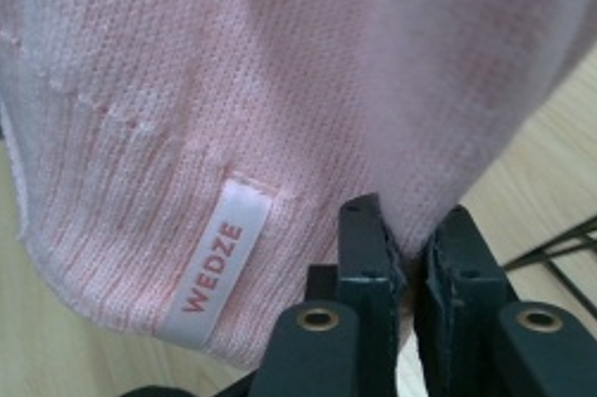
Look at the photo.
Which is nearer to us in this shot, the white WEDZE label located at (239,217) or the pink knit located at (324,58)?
The pink knit.
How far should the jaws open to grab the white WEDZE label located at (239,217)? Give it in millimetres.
About 12 millimetres, judging by the image.
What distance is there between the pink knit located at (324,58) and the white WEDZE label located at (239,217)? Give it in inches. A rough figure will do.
Just about 2 inches.
